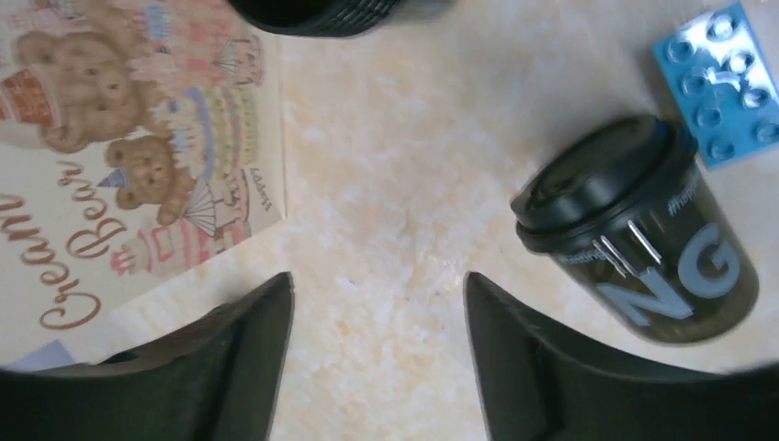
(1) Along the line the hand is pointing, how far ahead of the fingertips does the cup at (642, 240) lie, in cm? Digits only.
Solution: 2.1
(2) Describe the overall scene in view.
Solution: Several items lie on a pale, mottled beige surface, including a dark lidded cup, a blue toy brick and a sheet printed with teddy bears. A black ribbed object is partly visible at the top edge. Two dark gripper fingers reach in from the bottom.
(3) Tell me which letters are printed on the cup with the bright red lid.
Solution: The lid is black; the letters are NG.
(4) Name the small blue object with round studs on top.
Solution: It is a toy building brick.
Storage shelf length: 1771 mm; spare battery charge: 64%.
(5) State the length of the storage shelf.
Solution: The storage shelf is 1771 mm long.
